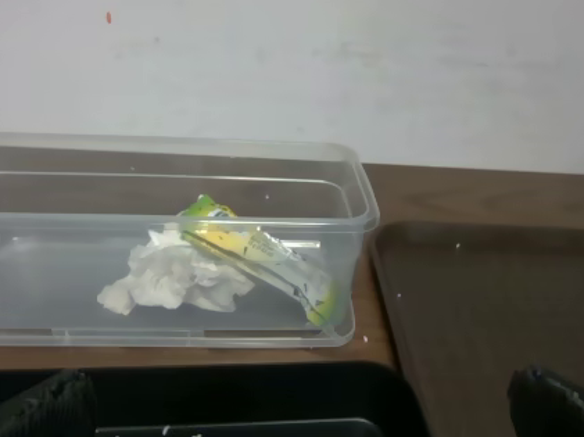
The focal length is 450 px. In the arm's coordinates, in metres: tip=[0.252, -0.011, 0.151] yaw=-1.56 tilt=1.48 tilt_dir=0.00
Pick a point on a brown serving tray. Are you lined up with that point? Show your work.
Brown serving tray: at (572, 301)
Going straight down, the gripper lands: below the picture
Gap right in the picture ≈ 0.250 m
Gap up in the picture ≈ 0.234 m
Picture right, in the arm's axes = (cos(yaw), sin(yaw)) = (cos(-1.56), sin(-1.56)) = (0.011, -1.000)
Picture up, in the arm's axes = (-sin(yaw), cos(yaw)) = (1.000, 0.011)
Move = gap right · picture right + gap up · picture up = 0.250 · (0.011, -1.000) + 0.234 · (1.000, 0.011) = (0.237, -0.247) m
New position = tip + move = (0.252, -0.011) + (0.237, -0.247) = (0.489, -0.258) m
Distance to move = √(0.237² + (-0.247)²) = 0.342 m
Lined up (within 0.02 m)? 0.342 ≥ 0.02, so no
